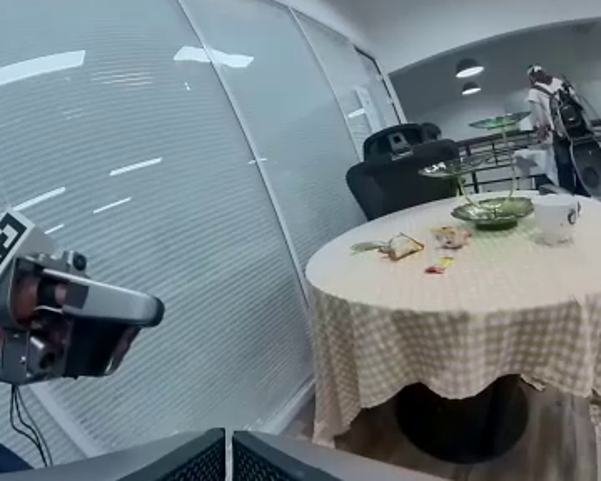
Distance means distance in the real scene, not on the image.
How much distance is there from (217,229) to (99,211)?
0.418m

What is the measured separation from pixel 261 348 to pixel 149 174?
0.791 metres

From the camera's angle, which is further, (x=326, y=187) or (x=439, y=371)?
(x=326, y=187)

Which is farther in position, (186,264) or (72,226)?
(186,264)

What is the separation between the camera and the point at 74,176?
548 mm

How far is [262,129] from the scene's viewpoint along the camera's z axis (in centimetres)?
120.3

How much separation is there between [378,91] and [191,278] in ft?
10.776

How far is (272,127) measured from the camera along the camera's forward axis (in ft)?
4.148

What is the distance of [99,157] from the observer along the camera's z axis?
0.615 m

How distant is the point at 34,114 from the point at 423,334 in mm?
1105

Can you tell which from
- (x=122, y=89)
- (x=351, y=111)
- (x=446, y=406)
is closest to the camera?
(x=122, y=89)

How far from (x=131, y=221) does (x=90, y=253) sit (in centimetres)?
15.8

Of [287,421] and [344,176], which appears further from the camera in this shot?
[344,176]

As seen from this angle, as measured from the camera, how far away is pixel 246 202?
1.039 metres

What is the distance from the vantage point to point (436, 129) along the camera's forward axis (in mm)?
1276

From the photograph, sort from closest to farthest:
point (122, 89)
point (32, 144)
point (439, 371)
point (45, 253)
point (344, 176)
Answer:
1. point (45, 253)
2. point (439, 371)
3. point (32, 144)
4. point (122, 89)
5. point (344, 176)

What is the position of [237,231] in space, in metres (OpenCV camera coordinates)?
(-0.240, -0.041, 0.980)

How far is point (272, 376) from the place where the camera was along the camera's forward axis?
1007 mm

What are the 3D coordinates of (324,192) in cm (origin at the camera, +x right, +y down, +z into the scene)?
(14.1, -27.2, 151.6)

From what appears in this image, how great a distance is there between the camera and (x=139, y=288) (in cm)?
63.9

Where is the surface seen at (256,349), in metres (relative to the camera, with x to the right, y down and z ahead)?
(-0.168, 0.443, 0.953)

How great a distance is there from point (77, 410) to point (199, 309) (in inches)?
19.95

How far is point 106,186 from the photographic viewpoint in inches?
24.35
